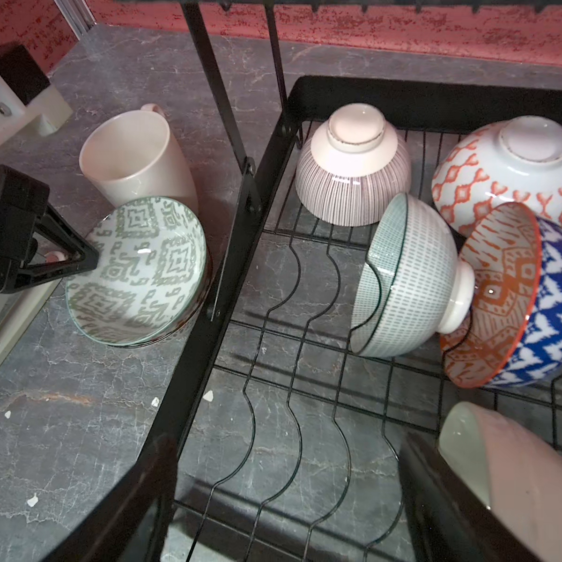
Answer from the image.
[request] Sliding the pale green bowl at pixel column 404, row 277 straight sideways out of the frame, which way is the longer trip, right or left?
[reply] Left
[request] Suppose a robot must pull the orange-patterned bowl at pixel column 510, row 174, not push it, so it lines up with the image centre. Which side of the orange-patterned bowl at pixel column 510, row 174 should the gripper hold, right or left?
[reply] Left
